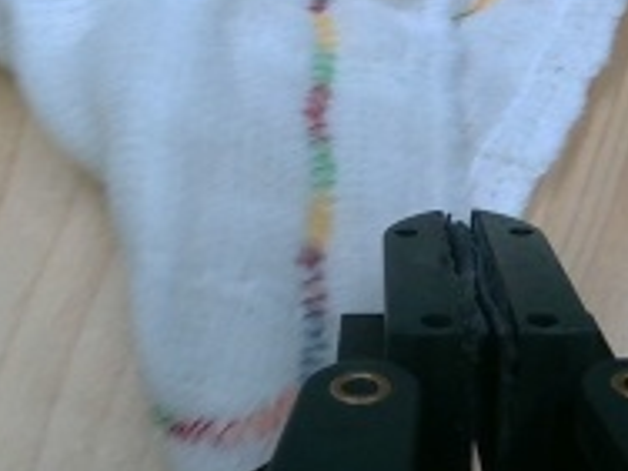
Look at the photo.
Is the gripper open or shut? The gripper is shut, or very nearly so.
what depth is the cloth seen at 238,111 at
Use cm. ~13.4 cm
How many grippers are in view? One gripper.
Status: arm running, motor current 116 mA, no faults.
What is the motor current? 116 mA
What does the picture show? A black robot gripper is over a white cloth with colourful stitching, which lies on a light wooden surface.
